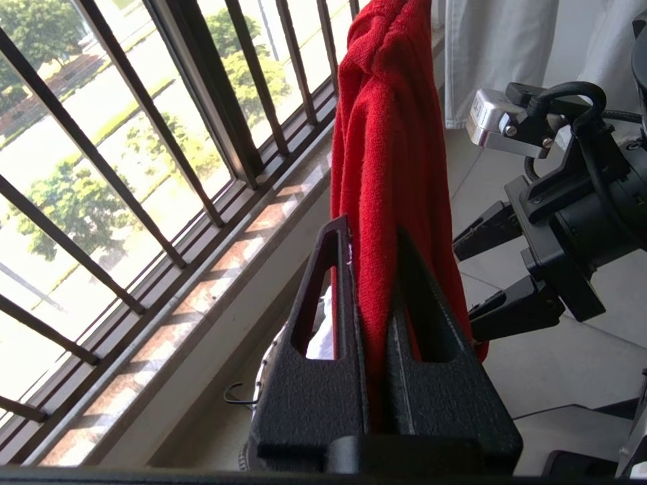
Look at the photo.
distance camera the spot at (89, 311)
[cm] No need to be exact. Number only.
85

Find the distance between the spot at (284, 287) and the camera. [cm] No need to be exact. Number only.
119

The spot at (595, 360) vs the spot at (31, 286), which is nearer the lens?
spot at (31, 286)

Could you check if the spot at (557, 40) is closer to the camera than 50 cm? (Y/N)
N

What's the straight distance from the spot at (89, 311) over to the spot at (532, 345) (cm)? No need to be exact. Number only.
100

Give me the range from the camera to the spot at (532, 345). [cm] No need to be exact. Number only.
106

